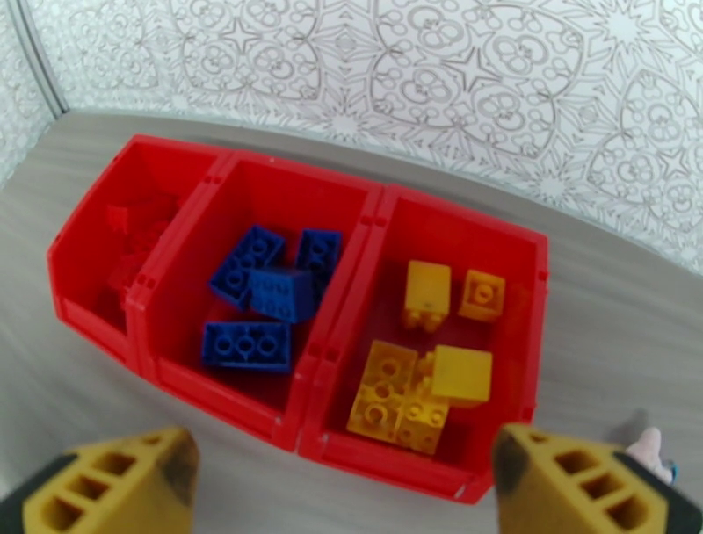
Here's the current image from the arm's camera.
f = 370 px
After mirroring the image left-to-right, is the bright red three-compartment plastic bin at (145, 303) on the left or right side?
Right
When adding a border on one side to centre the bright red three-compartment plastic bin at (145, 303), which side gets the border, left or right?
Left
Moving the yellow brick at (428, 286) only sideways to close the gap with the small blue studded plastic brick at (259, 248), does it go left or right?
Left
In a horizontally flipped copy of this photo, is the yellow brick at (428, 286) to the left or right of the small blue studded plastic brick at (259, 248)?
Left
